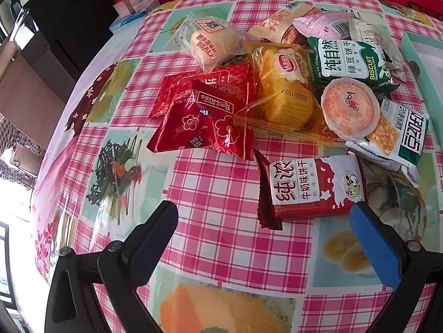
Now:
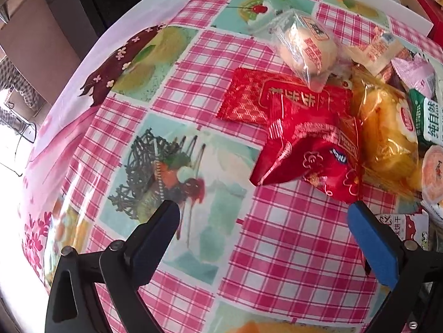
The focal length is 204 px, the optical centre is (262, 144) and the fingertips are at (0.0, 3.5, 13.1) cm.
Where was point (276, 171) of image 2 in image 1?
[163, 137]
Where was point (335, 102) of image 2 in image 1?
[234, 77]
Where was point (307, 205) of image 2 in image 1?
[215, 169]
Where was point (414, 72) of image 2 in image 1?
[314, 23]
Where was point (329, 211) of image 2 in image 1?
[236, 171]
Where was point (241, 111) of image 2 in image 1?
[162, 108]
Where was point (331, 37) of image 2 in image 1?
[231, 27]
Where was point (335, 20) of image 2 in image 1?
[250, 11]
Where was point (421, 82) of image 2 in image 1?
[324, 29]
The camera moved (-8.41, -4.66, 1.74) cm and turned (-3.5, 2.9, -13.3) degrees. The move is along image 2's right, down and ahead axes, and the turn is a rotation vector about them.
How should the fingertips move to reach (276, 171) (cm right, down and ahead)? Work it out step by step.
In image 1: (163, 137)
Lens distortion: too large to triangulate
Depth ≈ 11.6 cm
Right of the camera = (x - centre x) * depth / focal length = (276 - 262) * 11.6 / 204 = 0.8 cm
Down from the camera = (y - centre y) * depth / focal length = (171 - 144) * 11.6 / 204 = 1.5 cm
From the fingertips = (right, down, depth) - fingertips = (0.8, 1.5, 11.6) - (0.0, 3.5, 13.1) = (0.8, -2.0, -1.5) cm
Is that point where the fingertips would close? no
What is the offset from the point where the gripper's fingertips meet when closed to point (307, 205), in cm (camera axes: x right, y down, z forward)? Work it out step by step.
In image 1: (215, 169)
Lens distortion: small
With the camera's turn undone = (215, 169) rotated by (3.5, -2.9, 13.3) degrees = (201, 144)
Shift in x = 201 - 307 = -106 px
Pixels from centre = 201 - 262 = -61 px
Depth = (focal length * move right - pixels from centre * move ahead) / shift = (204 * (-8.41) - (-61) * 1.74) / (-106) = (-1715.64 - (-106.14)) / (-106) = -1609.5 / (-106) = 15.2 cm
Right of the camera ≈ 3.5 cm
Down from the camera ≈ 4.8 cm
From the fingertips = (right, down, depth) - fingertips = (3.5, 4.8, 15.2) - (0.0, 3.5, 13.1) = (3.5, 1.3, 2.1) cm
Is that point where the fingertips would close? no
